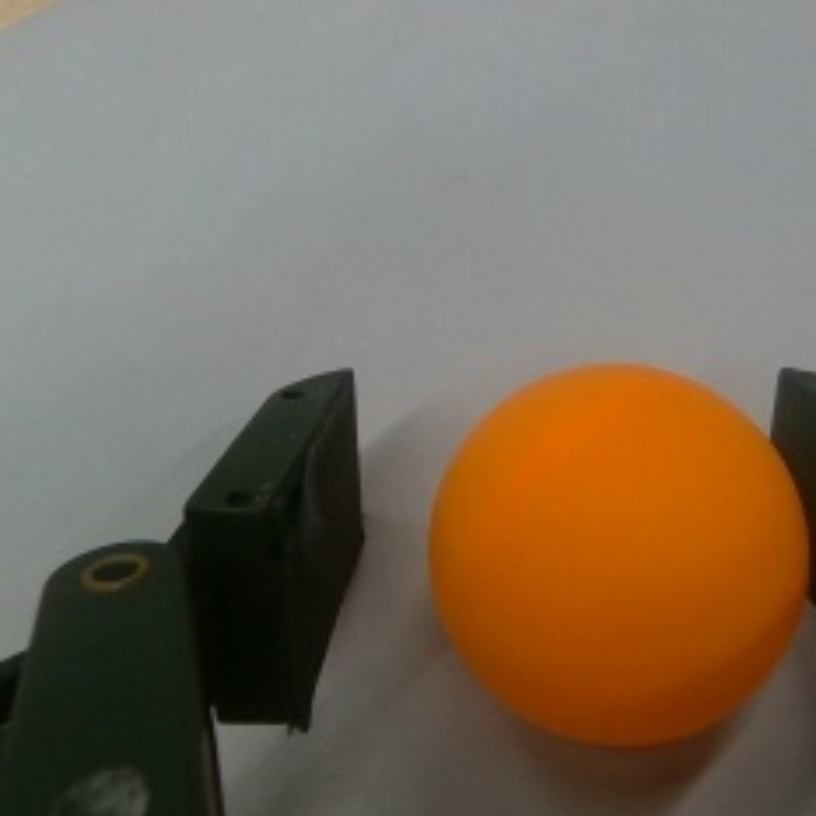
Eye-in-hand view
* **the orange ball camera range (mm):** 72
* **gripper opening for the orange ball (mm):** 38
